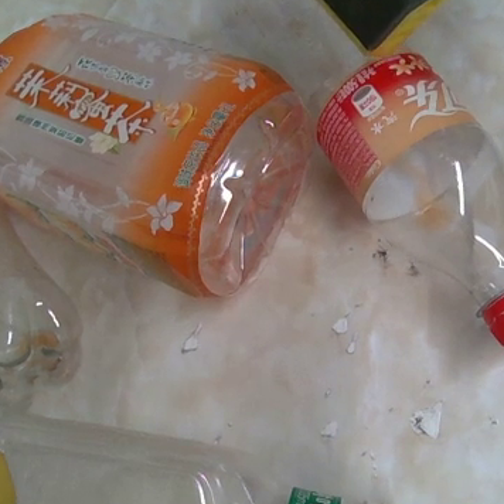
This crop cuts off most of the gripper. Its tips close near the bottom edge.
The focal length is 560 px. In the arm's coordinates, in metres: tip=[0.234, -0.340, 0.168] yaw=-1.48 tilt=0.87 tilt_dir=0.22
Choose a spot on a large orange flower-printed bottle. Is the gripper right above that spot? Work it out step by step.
Large orange flower-printed bottle: at (123, 149)
Going straight down, the gripper lands at: (335, 502)
Offset right in the picture ≈ -0.076 m
Offset up in the picture ≈ 0.128 m
Picture right, in the arm's axes = (cos(yaw), sin(yaw)) = (cos(-1.48), sin(-1.48)) = (0.091, -0.996)
Picture up, in the arm's axes = (-sin(yaw), cos(yaw)) = (0.996, 0.091)
Move = offset right × picture right + offset up × picture up = -0.076 × (0.091, -0.996) + 0.128 × (0.996, 0.091) = (0.121, 0.087) m
Goal = tip + move = (0.234, -0.340) + (0.121, 0.087) = (0.355, -0.253) m
Distance to move = √(0.121² + 0.087²) = 0.149 m
Lined up (within 0.02 m)? 0.149 ≥ 0.02, so no
